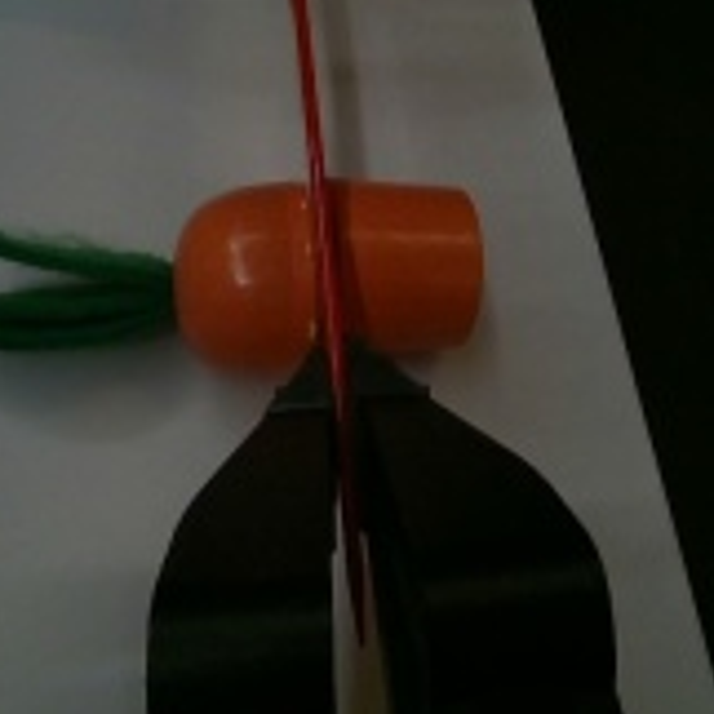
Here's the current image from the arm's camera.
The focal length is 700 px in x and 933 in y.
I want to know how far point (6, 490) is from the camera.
15.3 cm from the camera.
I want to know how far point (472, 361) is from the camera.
17.9 cm from the camera.
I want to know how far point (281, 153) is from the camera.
18.8 cm from the camera.
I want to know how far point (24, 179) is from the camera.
17.5 cm from the camera.
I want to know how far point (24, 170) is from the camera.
17.6 cm from the camera.
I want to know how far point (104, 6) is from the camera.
19.4 cm from the camera.
